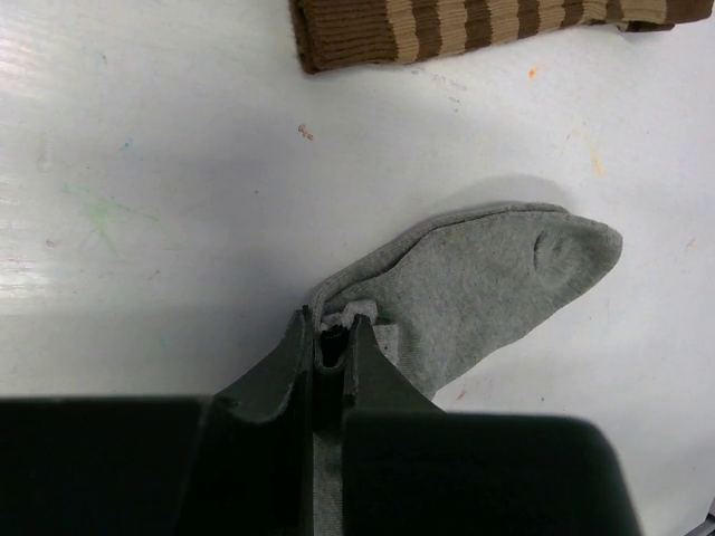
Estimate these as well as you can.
Input: How far away from the viewer does pixel (x=183, y=68) sit?
A. 0.079m
B. 0.117m
Output: B
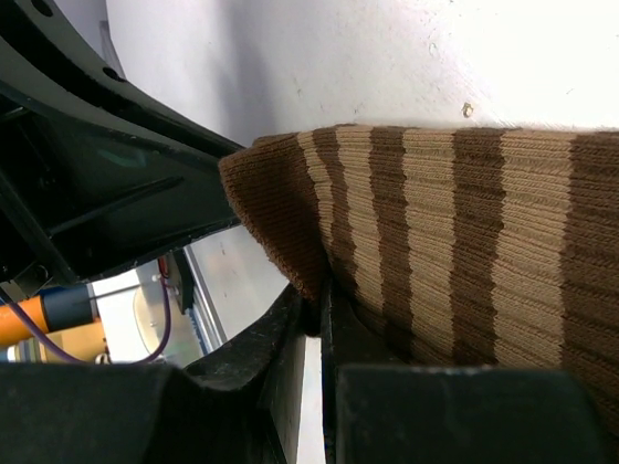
Input: How far away from the viewer does pixel (x=374, y=106) sit?
A. 0.083m
B. 0.116m
Output: B
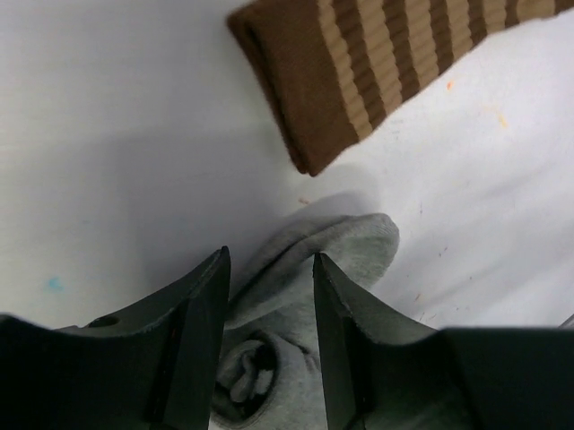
Input: How far away from the viewer does pixel (x=361, y=227) sit?
A. 0.312m
B. 0.102m
C. 0.179m
D. 0.058m
Output: C
